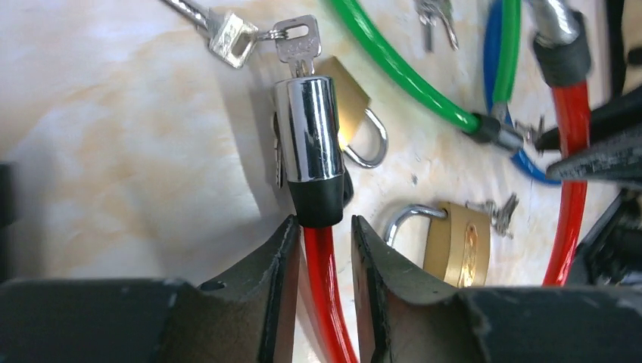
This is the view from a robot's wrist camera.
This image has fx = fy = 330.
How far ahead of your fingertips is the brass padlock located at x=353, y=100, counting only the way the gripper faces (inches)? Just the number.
2.2
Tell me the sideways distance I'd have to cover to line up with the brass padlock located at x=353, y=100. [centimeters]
1.3 to the right
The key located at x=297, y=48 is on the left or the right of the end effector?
left
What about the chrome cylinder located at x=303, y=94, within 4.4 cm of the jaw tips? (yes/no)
no
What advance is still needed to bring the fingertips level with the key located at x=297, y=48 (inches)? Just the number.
1.8
